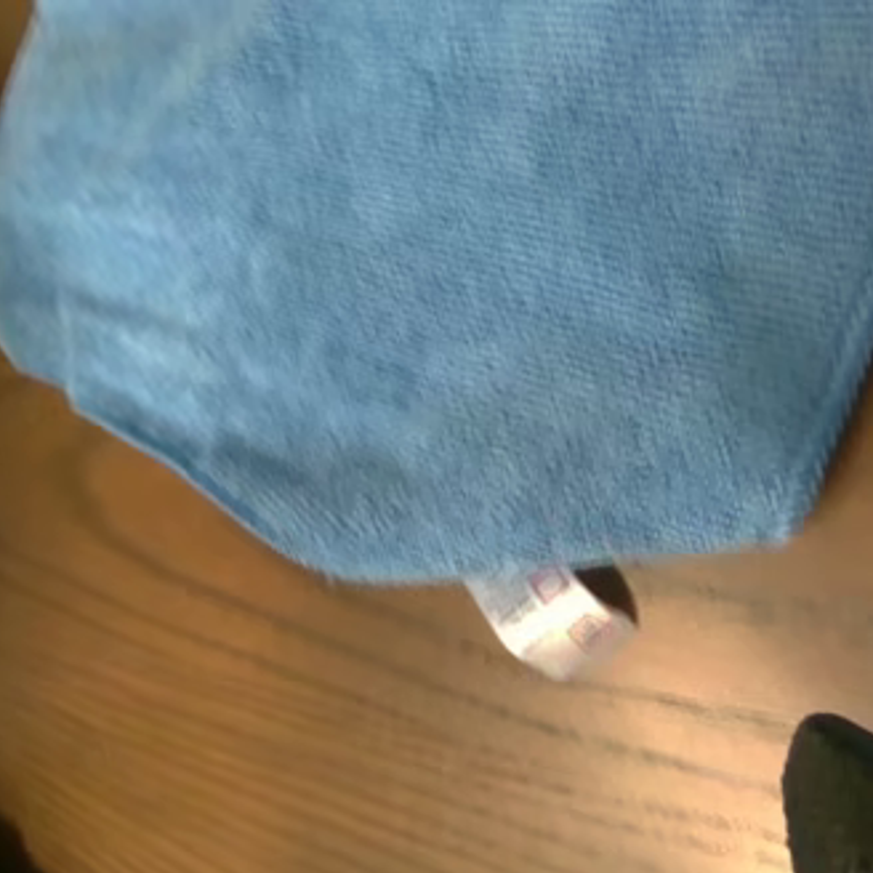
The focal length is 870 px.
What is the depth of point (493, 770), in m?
0.188
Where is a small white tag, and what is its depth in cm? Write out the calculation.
Pixel: (560, 629)
Opposite edges: (515, 652), (575, 577)
Apparent size = sqrt((575 - 515)**2 + (652 - 577)**2) = 96 px
Actual size ~ 1.9 cm
Depth = focal length * actual size / apparent size = 870 * 1.9 / 96 = 17.2 cm
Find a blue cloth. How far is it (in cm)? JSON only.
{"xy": [448, 256], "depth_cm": 19.0}
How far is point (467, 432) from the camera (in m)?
0.183
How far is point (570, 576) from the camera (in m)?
0.167
